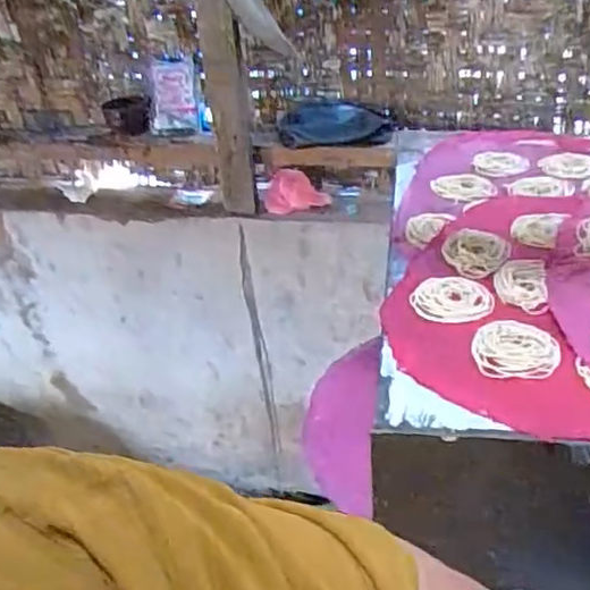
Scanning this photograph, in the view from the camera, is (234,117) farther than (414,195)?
Yes

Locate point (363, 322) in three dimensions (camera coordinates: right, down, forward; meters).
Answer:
(0.137, 0.055, 1.408)

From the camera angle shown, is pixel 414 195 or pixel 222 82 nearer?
pixel 414 195

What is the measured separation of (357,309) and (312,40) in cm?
51.4

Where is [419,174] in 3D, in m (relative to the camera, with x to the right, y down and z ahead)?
(0.165, -0.160, 0.929)

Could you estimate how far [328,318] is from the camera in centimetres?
143.1

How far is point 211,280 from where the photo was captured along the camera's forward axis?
139.8 cm

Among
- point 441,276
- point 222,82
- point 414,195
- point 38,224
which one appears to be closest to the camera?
point 441,276

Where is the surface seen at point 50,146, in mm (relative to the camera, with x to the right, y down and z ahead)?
(-461, -280, 1330)

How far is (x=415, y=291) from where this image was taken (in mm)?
696

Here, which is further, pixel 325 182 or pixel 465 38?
pixel 325 182

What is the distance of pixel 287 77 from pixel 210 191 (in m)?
0.26

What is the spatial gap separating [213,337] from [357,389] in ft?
1.83

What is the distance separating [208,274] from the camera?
1390mm

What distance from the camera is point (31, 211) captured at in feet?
4.44

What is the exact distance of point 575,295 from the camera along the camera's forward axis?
0.67 metres

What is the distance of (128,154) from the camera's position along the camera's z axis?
4.243 ft

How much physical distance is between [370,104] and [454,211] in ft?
1.73

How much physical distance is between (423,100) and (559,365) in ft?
2.62

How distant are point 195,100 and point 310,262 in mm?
371

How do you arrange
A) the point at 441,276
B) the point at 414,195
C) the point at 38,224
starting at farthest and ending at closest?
the point at 38,224 → the point at 414,195 → the point at 441,276

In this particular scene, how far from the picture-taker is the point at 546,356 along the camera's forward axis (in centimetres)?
60.3

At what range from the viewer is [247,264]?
1.37m
